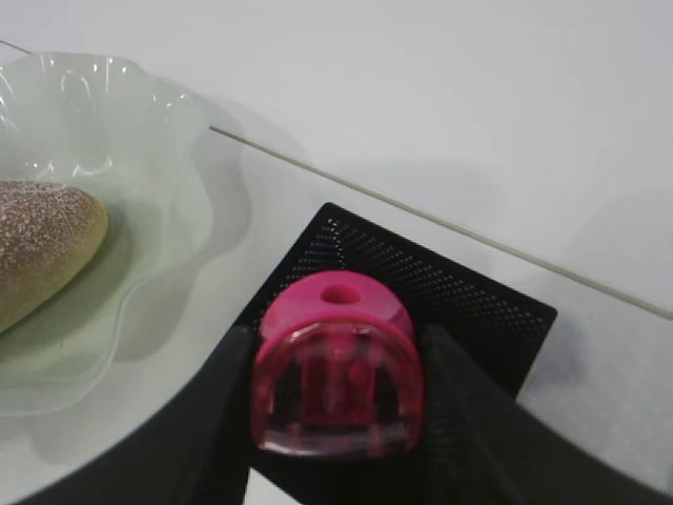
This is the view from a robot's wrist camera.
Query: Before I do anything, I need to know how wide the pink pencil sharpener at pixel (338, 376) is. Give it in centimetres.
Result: Approx. 3.3 centimetres.
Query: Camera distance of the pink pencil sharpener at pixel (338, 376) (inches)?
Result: Approx. 4.0 inches.
